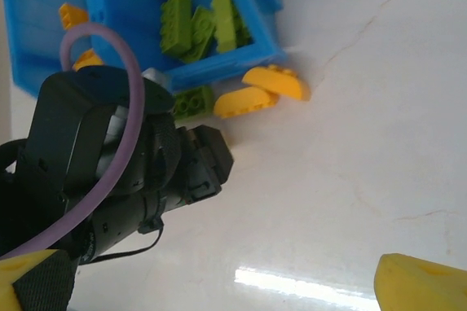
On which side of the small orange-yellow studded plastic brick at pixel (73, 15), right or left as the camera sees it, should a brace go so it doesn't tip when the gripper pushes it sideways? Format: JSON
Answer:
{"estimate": "left"}
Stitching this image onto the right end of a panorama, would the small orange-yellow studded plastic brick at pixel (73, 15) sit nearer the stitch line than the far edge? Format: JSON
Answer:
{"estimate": "yes"}
